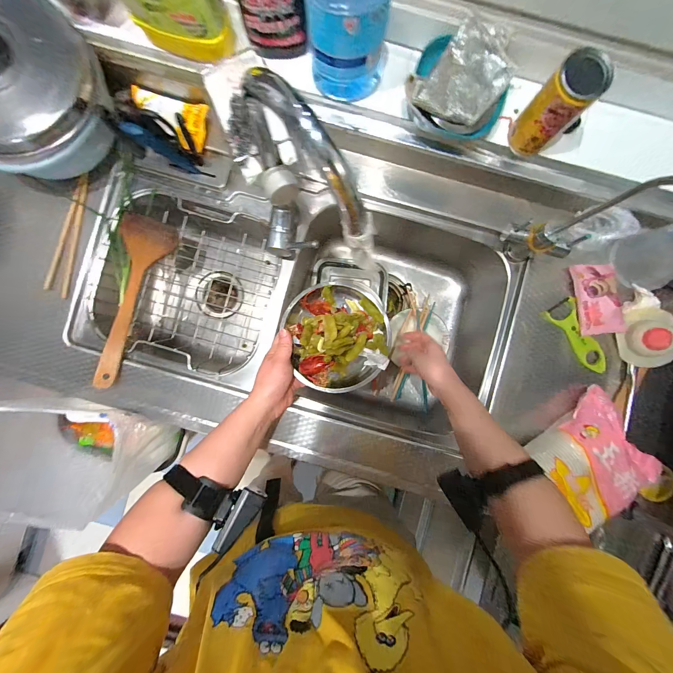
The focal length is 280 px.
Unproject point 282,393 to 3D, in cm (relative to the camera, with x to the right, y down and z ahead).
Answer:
(-7.3, 7.7, 38.7)

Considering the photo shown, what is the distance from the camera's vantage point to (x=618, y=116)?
1.735 feet

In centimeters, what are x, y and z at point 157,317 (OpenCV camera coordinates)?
(-43.7, -4.7, 69.3)

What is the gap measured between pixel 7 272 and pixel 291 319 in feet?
2.313

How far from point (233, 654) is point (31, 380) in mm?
609

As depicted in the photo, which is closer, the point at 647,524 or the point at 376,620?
the point at 376,620

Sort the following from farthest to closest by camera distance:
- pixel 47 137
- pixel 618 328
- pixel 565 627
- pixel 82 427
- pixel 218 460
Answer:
pixel 82 427, pixel 618 328, pixel 47 137, pixel 218 460, pixel 565 627

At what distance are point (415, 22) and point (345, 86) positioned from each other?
13.6 cm

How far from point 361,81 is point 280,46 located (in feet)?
0.481

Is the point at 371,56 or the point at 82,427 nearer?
the point at 371,56

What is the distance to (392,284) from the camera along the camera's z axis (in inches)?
28.83

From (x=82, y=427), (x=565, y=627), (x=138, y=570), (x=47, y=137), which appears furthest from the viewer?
(x=82, y=427)

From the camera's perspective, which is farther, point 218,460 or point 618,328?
point 618,328

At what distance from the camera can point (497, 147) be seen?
0.473 meters

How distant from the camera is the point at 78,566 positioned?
24.2 centimetres

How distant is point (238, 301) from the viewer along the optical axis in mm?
707

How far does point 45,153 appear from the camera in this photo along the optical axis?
45.2 centimetres

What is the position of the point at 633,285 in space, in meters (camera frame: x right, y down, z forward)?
(0.564, -0.096, 0.538)

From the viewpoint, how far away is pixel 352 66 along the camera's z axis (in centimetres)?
41.2

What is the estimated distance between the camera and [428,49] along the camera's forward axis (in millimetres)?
434

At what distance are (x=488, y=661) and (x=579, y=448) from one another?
38.2cm

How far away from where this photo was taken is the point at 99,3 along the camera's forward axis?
0.472m

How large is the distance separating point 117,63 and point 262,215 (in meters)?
0.332
